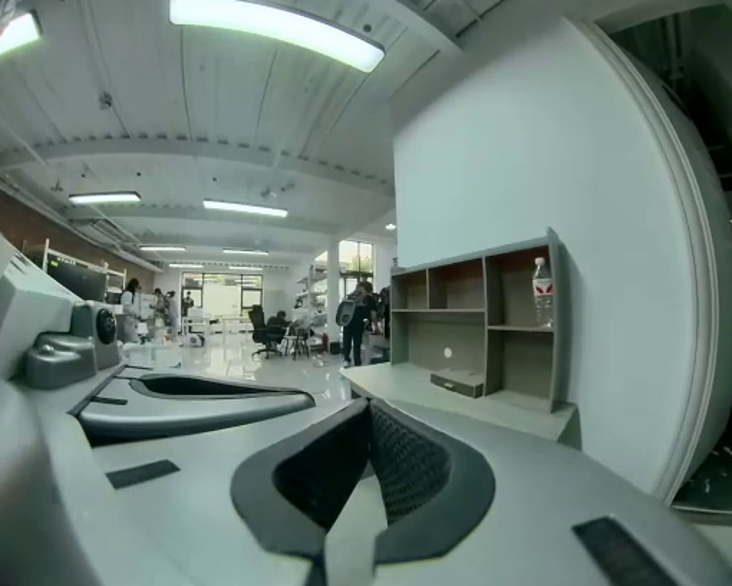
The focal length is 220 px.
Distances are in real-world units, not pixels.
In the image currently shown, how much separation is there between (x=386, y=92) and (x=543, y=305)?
6.631ft

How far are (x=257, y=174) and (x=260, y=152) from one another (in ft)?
1.69

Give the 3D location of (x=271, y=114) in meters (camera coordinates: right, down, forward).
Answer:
(-0.906, -1.711, 1.646)

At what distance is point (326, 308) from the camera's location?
182.07 inches

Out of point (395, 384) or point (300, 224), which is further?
point (300, 224)

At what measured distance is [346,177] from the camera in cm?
269.9

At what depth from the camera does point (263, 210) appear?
288.3 centimetres

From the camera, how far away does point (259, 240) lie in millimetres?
4794

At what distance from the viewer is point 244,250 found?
467.1 cm

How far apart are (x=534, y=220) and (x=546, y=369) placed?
0.57 meters

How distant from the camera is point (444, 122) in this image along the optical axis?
1.08m

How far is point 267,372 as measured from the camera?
3.22 m

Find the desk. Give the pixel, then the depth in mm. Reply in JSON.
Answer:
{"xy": [467, 402], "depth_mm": 688}

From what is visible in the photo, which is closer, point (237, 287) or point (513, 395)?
point (513, 395)

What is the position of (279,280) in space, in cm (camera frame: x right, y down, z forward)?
(-209.9, -29.8, 505.5)

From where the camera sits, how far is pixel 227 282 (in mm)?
4744

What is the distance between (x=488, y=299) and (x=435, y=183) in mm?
779

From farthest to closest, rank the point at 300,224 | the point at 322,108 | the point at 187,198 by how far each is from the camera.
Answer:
the point at 300,224
the point at 187,198
the point at 322,108
